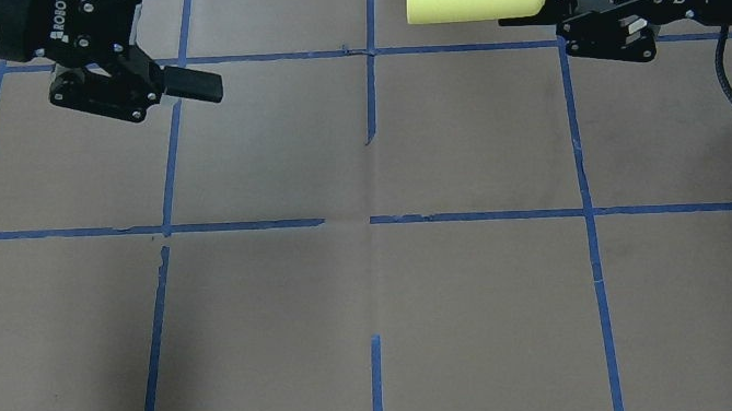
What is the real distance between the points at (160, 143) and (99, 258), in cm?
16.1
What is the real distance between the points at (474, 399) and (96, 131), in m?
0.561
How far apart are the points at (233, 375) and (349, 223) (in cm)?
21.6
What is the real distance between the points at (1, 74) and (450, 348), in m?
0.677
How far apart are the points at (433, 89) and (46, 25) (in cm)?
59.0
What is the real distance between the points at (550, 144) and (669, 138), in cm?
13.9
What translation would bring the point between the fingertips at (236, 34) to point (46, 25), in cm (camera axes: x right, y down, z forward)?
-10.1, 0.6, -4.1
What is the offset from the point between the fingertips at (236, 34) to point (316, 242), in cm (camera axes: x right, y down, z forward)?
2.8, 13.3, 40.2
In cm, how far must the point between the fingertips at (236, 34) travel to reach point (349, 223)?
43.3
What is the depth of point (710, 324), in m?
0.813
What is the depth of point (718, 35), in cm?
96.0
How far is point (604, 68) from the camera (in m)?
0.950
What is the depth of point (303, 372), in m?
0.812
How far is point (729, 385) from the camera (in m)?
0.783
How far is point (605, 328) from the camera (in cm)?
82.0
